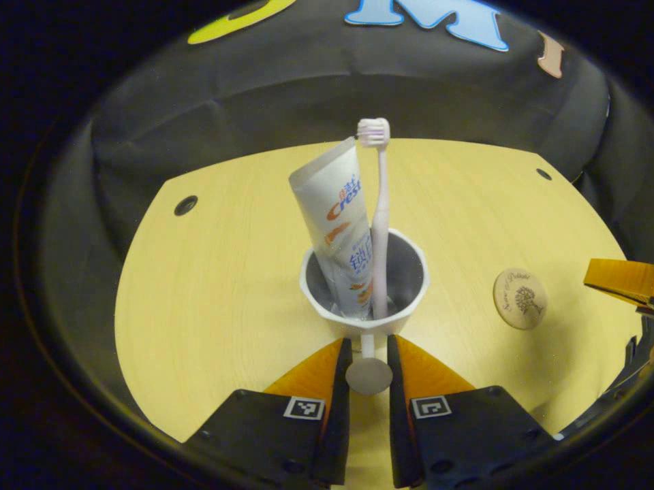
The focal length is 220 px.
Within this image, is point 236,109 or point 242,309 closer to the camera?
point 242,309

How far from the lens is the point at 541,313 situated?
0.634 feet

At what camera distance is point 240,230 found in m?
0.35

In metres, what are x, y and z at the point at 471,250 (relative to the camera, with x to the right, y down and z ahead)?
(0.219, 0.010, 0.281)

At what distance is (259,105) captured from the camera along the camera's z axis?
15.48 inches

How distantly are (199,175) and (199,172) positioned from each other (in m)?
0.02

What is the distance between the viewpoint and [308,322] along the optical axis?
25.1 centimetres

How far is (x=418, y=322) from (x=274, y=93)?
1.878 feet

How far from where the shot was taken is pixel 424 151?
0.45 m

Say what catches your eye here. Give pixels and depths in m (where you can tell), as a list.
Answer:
- wooden desktop [220, 284]: 0.294 m
- pale pink toothbrush [381, 212]
- white cup [403, 272]
- round wooden coaster [521, 297]: 0.218 m
- white toothpaste tube [339, 225]: 0.101 m

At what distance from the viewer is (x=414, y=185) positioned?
1.244ft

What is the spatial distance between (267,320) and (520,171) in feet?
2.33

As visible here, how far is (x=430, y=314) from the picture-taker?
0.774ft

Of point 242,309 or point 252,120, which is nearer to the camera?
point 242,309

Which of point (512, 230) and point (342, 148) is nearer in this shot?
point (342, 148)

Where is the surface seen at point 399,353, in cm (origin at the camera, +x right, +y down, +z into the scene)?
(4.2, 7.6, 11.2)

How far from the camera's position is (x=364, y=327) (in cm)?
11.8

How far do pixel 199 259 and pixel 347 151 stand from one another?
337 mm
